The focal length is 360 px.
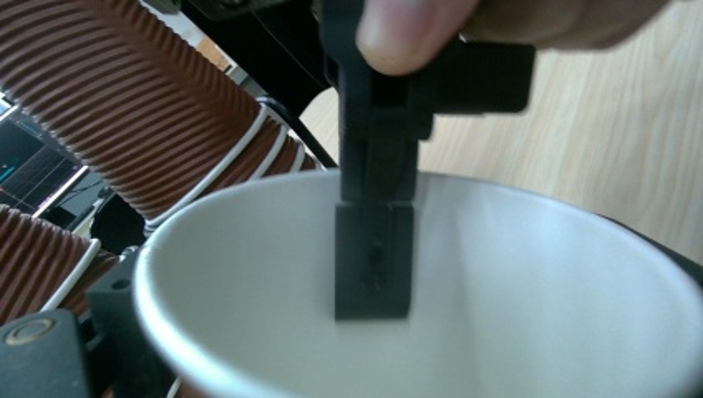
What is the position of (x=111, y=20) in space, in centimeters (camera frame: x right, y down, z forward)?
(-9.8, -7.3, 14.5)

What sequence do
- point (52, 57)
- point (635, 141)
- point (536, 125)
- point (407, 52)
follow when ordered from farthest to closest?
point (536, 125), point (635, 141), point (52, 57), point (407, 52)

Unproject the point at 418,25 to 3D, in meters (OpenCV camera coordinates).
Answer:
(0.011, -0.030, 0.062)

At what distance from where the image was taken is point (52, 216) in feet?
5.31

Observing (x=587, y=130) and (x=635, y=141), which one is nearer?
(x=635, y=141)

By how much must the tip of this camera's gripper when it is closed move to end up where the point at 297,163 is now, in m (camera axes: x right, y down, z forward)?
(-0.038, -0.026, 0.076)

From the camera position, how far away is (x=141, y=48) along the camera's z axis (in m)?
0.15

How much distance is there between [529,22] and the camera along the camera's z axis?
84 millimetres

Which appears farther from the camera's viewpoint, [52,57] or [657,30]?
[657,30]

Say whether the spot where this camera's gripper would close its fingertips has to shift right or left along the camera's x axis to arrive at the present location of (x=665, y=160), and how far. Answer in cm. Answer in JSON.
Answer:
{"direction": "right", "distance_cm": 14.2}

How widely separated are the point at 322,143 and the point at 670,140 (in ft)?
1.23

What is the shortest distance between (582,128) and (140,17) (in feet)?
0.80

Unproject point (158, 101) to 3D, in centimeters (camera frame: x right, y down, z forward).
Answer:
(-8.2, -4.1, 15.2)

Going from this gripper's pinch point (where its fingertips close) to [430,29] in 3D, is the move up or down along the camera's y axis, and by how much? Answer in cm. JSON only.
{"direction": "up", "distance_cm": 3.7}

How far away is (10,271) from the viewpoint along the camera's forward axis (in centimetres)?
12.8

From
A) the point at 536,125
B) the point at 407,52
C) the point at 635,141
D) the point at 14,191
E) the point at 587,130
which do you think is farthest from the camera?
the point at 14,191

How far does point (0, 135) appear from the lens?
1.49 m

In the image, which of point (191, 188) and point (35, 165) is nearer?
point (191, 188)

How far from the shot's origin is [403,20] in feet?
0.20

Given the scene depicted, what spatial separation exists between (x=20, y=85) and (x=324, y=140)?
1.185 feet

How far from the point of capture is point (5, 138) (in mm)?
1494

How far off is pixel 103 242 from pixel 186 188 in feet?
3.25

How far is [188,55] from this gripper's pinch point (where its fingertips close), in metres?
0.12

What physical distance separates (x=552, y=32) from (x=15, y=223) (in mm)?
196

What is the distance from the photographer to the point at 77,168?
5.356ft

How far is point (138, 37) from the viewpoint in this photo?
0.15m

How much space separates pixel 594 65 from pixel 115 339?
0.30 metres
